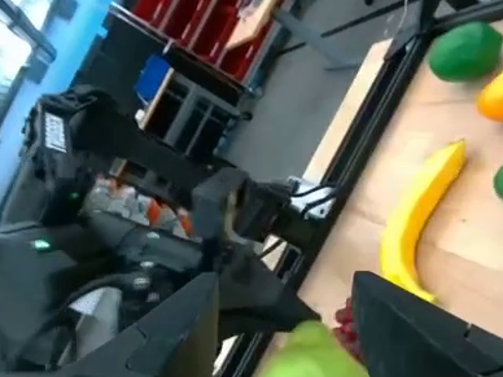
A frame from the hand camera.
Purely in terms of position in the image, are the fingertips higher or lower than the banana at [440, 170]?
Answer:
lower
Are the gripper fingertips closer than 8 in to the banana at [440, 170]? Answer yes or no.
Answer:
no
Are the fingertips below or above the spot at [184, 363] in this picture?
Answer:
above
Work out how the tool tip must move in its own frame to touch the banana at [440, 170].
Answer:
right: 8.2 in; down: 2.4 in; forward: 14.3 in
